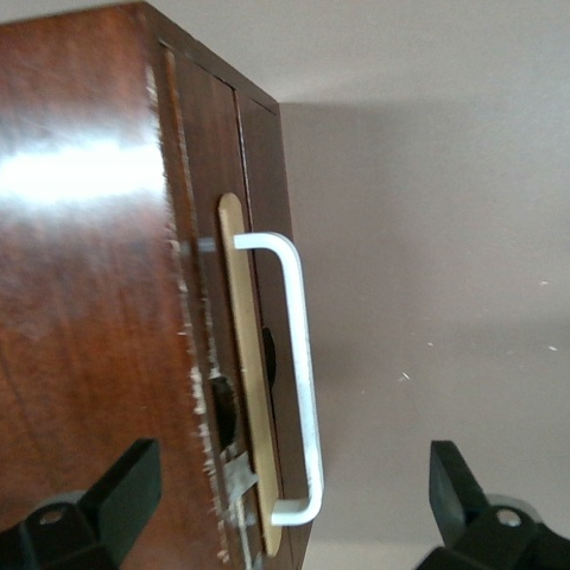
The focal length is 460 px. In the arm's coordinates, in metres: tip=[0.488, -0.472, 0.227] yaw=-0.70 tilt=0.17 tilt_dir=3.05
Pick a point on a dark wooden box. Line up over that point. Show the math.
Dark wooden box: pixel (57, 298)
Going straight down, the gripper lands at: (350, 311)
Error right in the picture ≈ -0.105 m
Error up in the picture ≈ 0.054 m
Picture right, in the arm's axes = (cos(yaw), sin(yaw)) = (cos(-0.70), sin(-0.70)) = (0.765, -0.644)
Picture up, in the arm's axes = (-sin(yaw), cos(yaw)) = (0.644, 0.765)
Move = error right × picture right + error up × picture up = -0.105 × (0.765, -0.644) + 0.054 × (0.644, 0.765) = (-0.046, 0.109) m
Goal = tip + move = (0.488, -0.472) + (-0.046, 0.109) = (0.442, -0.363) m
Distance to move = √((-0.046)² + 0.109²) = 0.118 m
Lined up before the move (within 0.02 m)? 0.118 ≥ 0.02, so no
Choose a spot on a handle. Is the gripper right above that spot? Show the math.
Handle: pixel (299, 366)
Going straight down, the gripper lands at: (350, 311)
Error right in the picture ≈ -0.013 m
Error up in the picture ≈ 0.009 m (measured parallel to the ground, though from here the point appears below the landing spot)
Picture right, in the arm's axes = (cos(yaw), sin(yaw)) = (cos(-0.70), sin(-0.70)) = (0.765, -0.644)
Picture up, in the arm's axes = (-sin(yaw), cos(yaw)) = (0.644, 0.765)
Move = error right × picture right + error up × picture up = -0.013 × (0.765, -0.644) + 0.009 × (0.644, 0.765) = (-0.004, 0.015) m
Goal = tip + move = (0.488, -0.472) + (-0.004, 0.015) = (0.484, -0.457) m
Distance to move = √((-0.004)² + 0.015²) = 0.016 m
Lined up (within 0.02 m)? 0.016 < 0.02, so yes
